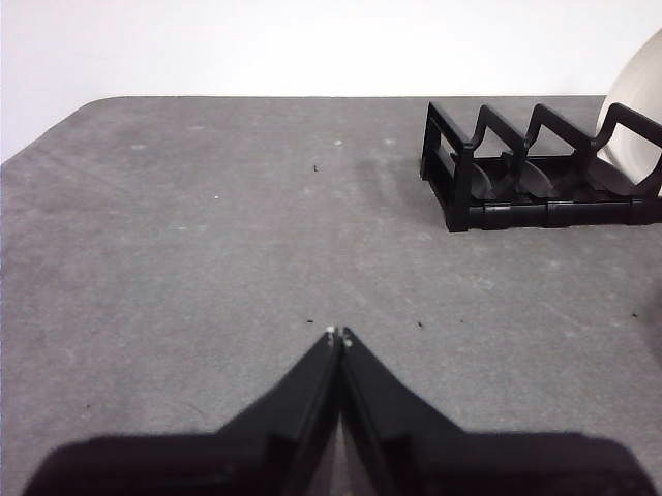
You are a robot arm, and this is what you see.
From the camera, how far is the spot at (140,89)?
=> Estimated at 72.4 cm.
At what distance from the camera does the spot at (122,258) appear?
=> That's 36.9 cm.
Ranking the spot at (487,395) and the spot at (604,234) by distance from the camera, which comes out farther?
=> The spot at (604,234) is the more distant one.
